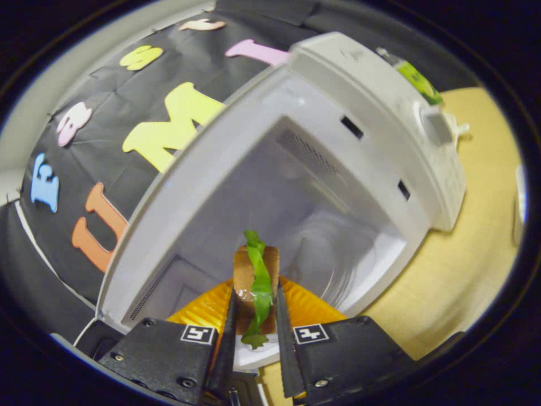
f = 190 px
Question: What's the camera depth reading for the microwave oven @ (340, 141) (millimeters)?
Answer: 119

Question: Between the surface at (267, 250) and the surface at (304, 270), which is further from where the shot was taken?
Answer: surface at (304, 270)

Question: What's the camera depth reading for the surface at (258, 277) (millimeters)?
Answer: 111

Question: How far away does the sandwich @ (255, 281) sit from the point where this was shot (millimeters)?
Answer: 109

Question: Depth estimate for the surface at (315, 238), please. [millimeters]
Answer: 295

